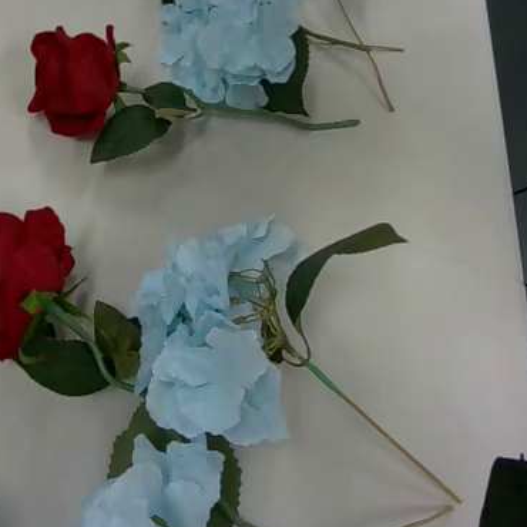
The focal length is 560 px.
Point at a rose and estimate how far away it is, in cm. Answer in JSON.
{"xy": [76, 87], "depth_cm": 40.4}
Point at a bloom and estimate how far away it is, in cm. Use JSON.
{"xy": [239, 17], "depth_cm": 46.6}
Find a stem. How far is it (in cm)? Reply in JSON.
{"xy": [232, 514], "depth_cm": 35.3}
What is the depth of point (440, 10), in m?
0.707
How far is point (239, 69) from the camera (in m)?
0.469
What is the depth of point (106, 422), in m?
0.362
